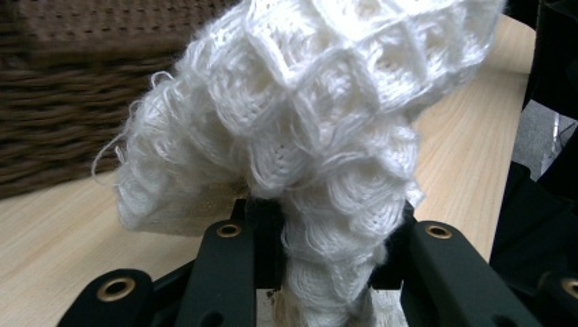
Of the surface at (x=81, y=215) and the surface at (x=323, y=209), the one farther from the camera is the surface at (x=81, y=215).
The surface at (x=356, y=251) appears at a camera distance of 0.068 m.
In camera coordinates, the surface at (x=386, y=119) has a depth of 0.060 m.
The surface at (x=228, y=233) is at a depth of 0.075 m.
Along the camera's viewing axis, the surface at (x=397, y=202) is 0.068 m out.
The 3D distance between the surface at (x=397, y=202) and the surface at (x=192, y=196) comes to 0.054 m.
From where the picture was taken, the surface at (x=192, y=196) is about 0.082 m away.
